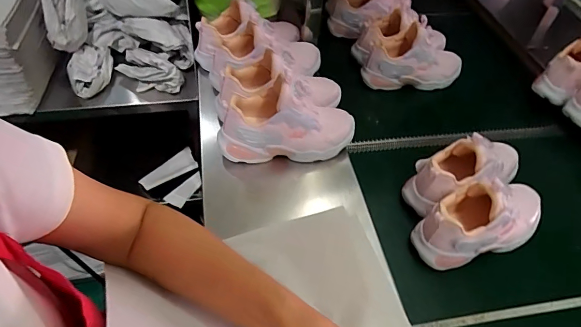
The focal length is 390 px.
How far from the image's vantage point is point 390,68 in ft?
2.472

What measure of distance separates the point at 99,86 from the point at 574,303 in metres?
0.854

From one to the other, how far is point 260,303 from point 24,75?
625mm

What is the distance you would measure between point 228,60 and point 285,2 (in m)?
0.433

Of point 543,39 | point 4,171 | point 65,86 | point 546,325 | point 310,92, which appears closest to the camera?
point 4,171

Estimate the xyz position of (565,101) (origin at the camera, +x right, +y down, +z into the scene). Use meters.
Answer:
(0.511, -0.116, 0.719)

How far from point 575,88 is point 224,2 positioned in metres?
0.676

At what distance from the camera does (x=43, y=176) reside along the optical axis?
0.969ft

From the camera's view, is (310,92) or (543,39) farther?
(543,39)

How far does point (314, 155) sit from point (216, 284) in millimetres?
301

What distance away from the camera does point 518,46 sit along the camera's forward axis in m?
0.873

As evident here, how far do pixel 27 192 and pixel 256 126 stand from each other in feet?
1.034

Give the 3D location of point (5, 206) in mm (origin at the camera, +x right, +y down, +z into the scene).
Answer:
(-199, 30, 270)

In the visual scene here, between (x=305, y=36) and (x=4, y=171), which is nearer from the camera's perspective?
(x=4, y=171)

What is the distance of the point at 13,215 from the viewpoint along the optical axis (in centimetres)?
27.8

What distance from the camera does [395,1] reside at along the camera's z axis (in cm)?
89.1

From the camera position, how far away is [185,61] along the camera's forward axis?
786 millimetres

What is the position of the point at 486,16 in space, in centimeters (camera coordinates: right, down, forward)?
(48.3, -36.2, 95.2)

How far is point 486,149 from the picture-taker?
0.552 meters

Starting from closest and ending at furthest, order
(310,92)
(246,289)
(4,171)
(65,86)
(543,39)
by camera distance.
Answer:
(4,171), (246,289), (310,92), (65,86), (543,39)

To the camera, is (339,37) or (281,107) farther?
(339,37)

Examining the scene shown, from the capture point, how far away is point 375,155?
0.677 meters

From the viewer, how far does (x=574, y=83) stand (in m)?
0.702
